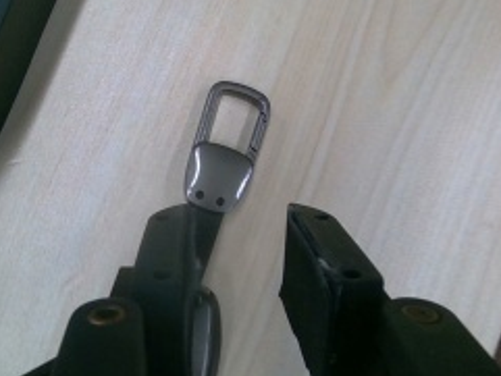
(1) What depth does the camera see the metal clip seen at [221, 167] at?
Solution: Maybe 14.4 cm.
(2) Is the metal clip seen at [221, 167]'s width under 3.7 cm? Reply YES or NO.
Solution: YES
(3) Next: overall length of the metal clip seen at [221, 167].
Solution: around 4.3 cm
